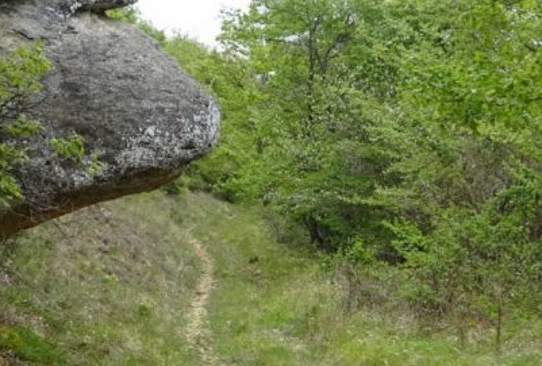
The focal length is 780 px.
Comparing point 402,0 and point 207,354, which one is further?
point 402,0

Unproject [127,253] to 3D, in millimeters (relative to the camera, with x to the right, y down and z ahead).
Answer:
(-4114, 2024, 21966)

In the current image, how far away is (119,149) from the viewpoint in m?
9.77

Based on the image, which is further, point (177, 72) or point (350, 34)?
point (350, 34)

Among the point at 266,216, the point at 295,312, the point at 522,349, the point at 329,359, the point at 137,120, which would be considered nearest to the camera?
the point at 137,120

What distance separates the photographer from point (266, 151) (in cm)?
2829

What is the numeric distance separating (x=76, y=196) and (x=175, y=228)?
22636mm

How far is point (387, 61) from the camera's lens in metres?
24.5

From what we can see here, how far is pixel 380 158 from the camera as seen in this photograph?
2430 cm

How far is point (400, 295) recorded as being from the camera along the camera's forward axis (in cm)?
1730

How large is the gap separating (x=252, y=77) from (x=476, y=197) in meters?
17.3

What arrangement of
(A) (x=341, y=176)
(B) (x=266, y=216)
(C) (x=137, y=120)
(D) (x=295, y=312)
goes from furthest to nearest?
1. (B) (x=266, y=216)
2. (A) (x=341, y=176)
3. (D) (x=295, y=312)
4. (C) (x=137, y=120)

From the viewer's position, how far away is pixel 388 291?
1816cm

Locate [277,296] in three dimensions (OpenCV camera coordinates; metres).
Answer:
(0.17, 3.17, 21.79)

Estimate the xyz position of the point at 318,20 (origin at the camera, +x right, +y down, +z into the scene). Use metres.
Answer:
(1.64, -5.78, 28.29)

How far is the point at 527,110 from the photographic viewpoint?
7.80m

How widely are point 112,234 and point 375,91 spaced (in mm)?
9509

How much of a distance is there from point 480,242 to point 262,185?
1300cm

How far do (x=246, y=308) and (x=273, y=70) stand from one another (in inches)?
498

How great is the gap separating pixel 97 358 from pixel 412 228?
8769 millimetres

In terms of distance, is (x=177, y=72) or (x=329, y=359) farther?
(x=329, y=359)

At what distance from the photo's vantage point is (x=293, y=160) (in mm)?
26025

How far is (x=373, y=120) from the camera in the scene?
76.3 feet
